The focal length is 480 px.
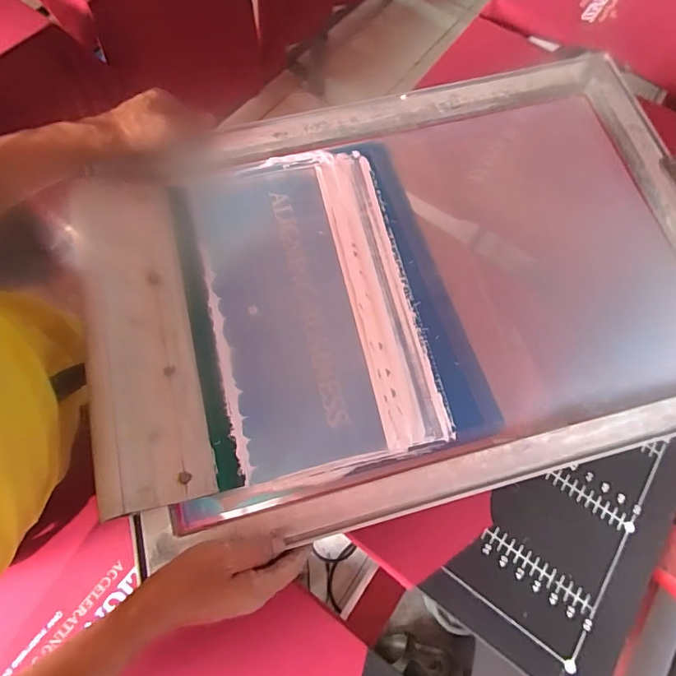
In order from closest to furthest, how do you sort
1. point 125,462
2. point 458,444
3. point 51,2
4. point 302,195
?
point 125,462
point 458,444
point 302,195
point 51,2

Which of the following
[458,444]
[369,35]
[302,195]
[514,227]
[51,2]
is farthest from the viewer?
[369,35]

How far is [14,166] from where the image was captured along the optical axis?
18.19 inches

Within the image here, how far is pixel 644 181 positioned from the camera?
1.887ft

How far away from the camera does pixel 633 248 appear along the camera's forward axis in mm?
611

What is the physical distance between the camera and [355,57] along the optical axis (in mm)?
2138

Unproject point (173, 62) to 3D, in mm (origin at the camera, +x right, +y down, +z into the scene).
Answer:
(-424, -712, 1231)

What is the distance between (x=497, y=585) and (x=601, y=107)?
0.58m

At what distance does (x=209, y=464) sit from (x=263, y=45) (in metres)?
1.26

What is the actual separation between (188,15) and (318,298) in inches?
39.29

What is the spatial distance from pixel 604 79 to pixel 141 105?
561 mm

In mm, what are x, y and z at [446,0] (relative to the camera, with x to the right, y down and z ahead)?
(502, -1566, 2207)

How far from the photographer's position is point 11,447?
36.2cm

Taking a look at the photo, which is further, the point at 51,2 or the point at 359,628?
the point at 51,2

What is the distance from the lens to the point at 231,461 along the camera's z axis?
45.3 centimetres

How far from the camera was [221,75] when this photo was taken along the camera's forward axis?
134.8 cm

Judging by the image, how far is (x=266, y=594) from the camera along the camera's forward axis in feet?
1.25

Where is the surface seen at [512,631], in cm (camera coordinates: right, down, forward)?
(17.5, 29.4, 47.7)

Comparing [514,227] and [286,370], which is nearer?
[286,370]

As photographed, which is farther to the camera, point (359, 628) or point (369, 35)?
point (369, 35)

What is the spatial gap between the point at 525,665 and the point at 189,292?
19.78 inches

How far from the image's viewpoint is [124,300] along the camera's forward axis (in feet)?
1.54

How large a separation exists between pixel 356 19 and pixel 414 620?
233.8cm
